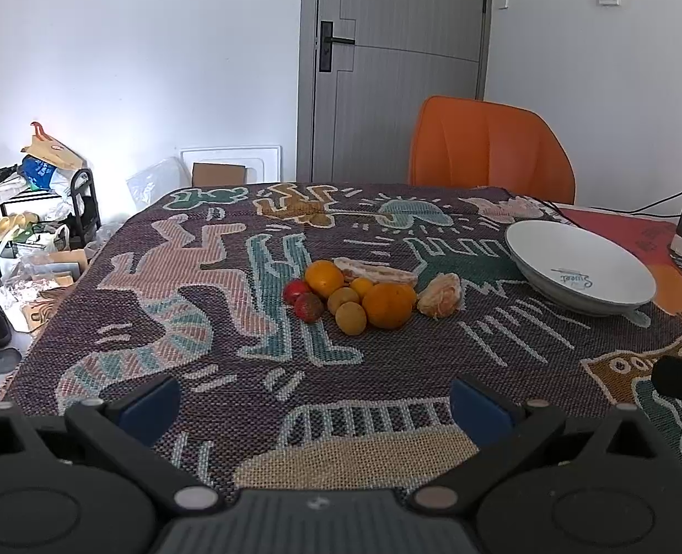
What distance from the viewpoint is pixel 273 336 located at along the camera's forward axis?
0.328 metres

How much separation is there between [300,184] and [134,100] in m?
1.374

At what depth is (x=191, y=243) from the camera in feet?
1.520

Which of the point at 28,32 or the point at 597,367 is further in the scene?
the point at 28,32

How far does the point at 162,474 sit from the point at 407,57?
191.4 cm

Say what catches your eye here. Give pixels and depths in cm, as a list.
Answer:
- woven patterned cloth [223,310]: 35.1 cm
- wide white ceramic bowl [579,265]: 46.6 cm
- pale peeled strip [375,271]: 39.9 cm
- large round orange [388,305]: 34.0 cm

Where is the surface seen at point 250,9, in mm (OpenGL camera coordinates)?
(-367, 1133, -1445)

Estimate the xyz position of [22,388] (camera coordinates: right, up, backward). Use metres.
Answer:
(-0.241, -0.085, -0.237)

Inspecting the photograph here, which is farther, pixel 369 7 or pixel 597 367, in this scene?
pixel 369 7

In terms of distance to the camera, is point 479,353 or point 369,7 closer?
point 479,353

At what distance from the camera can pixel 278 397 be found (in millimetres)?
270

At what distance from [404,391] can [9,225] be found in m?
1.996

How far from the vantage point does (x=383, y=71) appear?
167.1 cm

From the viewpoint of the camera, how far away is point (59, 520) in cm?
4.4

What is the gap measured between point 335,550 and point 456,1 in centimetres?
204.5

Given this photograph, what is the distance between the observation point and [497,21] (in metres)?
1.516

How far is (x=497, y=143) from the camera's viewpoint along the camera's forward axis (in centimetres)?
95.9

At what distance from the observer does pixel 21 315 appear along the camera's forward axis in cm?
108.9
